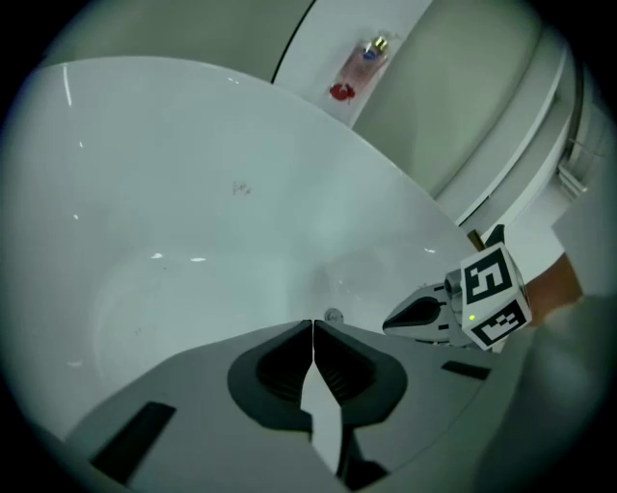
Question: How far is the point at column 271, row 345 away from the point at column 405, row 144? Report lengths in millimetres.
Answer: approx. 758mm

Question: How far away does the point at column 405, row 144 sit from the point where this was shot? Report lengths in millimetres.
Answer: approx. 474mm

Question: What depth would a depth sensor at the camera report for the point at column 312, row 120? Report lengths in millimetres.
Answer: approx. 235mm

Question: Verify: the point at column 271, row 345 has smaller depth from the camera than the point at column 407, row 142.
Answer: yes

